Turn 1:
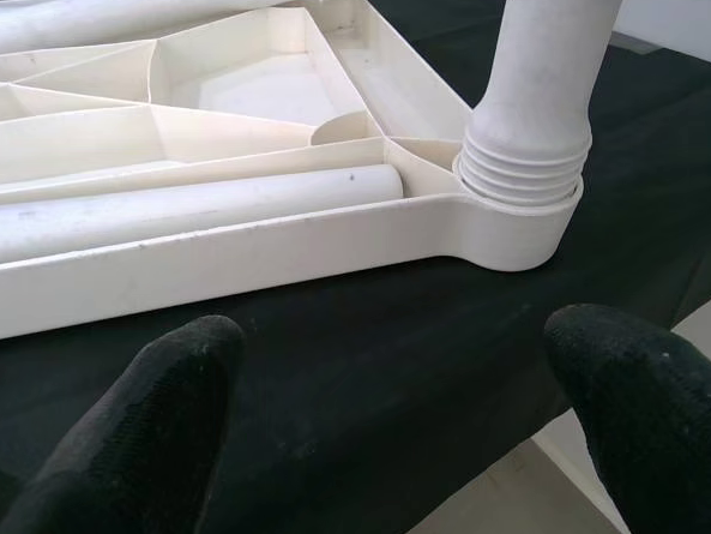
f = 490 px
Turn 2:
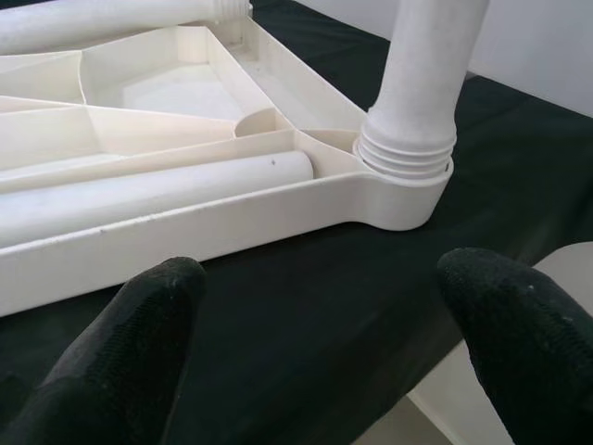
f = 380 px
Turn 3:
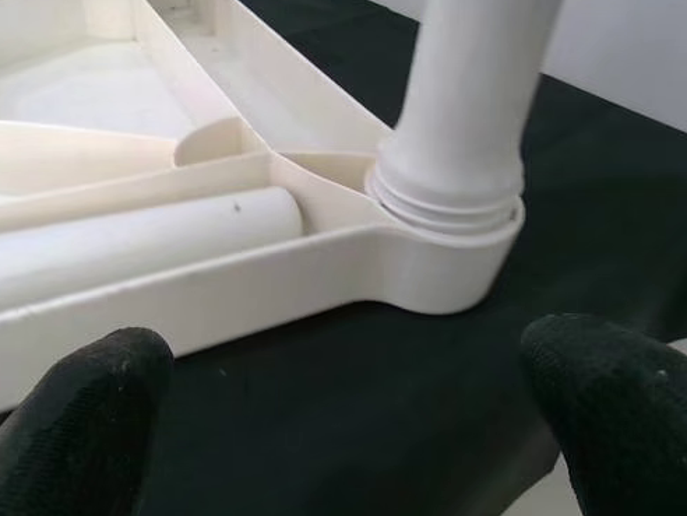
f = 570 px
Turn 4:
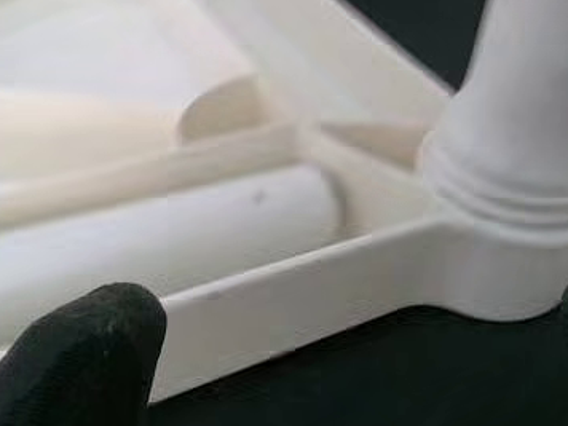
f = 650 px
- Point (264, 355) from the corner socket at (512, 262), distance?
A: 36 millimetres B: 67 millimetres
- B: 67 millimetres
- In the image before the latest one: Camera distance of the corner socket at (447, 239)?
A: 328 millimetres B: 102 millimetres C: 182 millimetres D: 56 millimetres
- C: 182 millimetres
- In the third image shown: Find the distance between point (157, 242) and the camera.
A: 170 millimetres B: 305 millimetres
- A: 170 millimetres
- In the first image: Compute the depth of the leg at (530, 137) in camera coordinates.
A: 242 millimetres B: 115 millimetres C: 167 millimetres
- C: 167 millimetres
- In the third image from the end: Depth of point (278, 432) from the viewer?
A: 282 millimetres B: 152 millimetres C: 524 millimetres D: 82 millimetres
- B: 152 millimetres
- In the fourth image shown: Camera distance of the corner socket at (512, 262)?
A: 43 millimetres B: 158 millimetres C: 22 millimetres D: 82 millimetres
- B: 158 millimetres
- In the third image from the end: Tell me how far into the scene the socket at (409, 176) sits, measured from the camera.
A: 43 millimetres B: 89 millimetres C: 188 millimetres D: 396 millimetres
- C: 188 millimetres
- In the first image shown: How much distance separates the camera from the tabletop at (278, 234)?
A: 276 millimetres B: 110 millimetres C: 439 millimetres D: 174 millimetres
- D: 174 millimetres
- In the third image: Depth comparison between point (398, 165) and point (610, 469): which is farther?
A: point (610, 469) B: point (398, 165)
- B: point (398, 165)
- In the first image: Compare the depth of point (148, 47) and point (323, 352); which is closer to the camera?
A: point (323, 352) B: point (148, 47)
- A: point (323, 352)
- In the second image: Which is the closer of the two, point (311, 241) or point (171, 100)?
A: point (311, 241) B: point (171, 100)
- A: point (311, 241)
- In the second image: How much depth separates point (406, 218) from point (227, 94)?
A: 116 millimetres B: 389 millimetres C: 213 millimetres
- A: 116 millimetres
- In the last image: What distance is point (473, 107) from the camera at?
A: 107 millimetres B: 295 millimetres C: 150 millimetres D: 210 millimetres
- C: 150 millimetres
